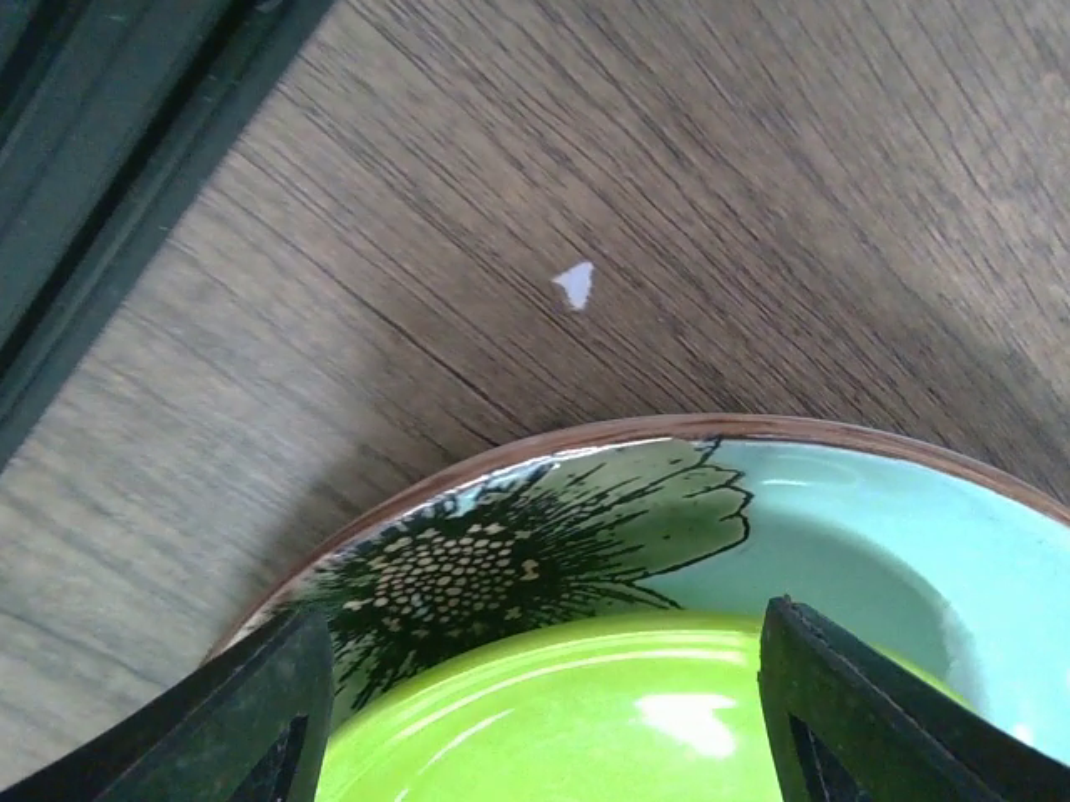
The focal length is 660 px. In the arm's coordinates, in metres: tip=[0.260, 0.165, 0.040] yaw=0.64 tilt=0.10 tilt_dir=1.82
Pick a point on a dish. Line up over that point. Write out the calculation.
Dish: pixel (502, 702)
Where the gripper would land: (541, 566)
Error right in the image: about -0.007 m
Error up in the image: about -0.026 m
Image right, in the arm's axes = (cos(yaw), sin(yaw)) = (cos(0.64), sin(0.64)) = (0.802, 0.597)
Image up, in the arm's axes = (-sin(yaw), cos(yaw)) = (-0.597, 0.802)
Move = error right * image right + error up * image up = -0.007 * (0.802, 0.597) + (-0.026) * (-0.597, 0.802) = (0.010, -0.025) m
Goal = tip + move = (0.260, 0.165) + (0.010, -0.025) = (0.270, 0.140) m
Length of the move = sqrt(0.010^2 + (-0.025)^2) = 0.027 m
Already lined up (within 0.02 m)? 0.027 >= 0.02, so no
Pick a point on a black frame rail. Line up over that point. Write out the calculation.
Black frame rail: pixel (101, 184)
Where the gripper would land: (541, 566)
Error right in the image: about -0.069 m
Error up in the image: about 0.064 m
Image right, in the arm's axes = (cos(yaw), sin(yaw)) = (cos(0.64), sin(0.64)) = (0.802, 0.597)
Image up, in the arm's axes = (-sin(yaw), cos(yaw)) = (-0.597, 0.802)
Move = error right * image right + error up * image up = -0.069 * (0.802, 0.597) + 0.064 * (-0.597, 0.802) = (-0.094, 0.010) m
Goal = tip + move = (0.260, 0.165) + (-0.094, 0.010) = (0.166, 0.175) m
Length of the move = sqrt((-0.094)^2 + 0.010^2) = 0.095 m
Already lined up (within 0.02 m)? 0.095 >= 0.02, so no
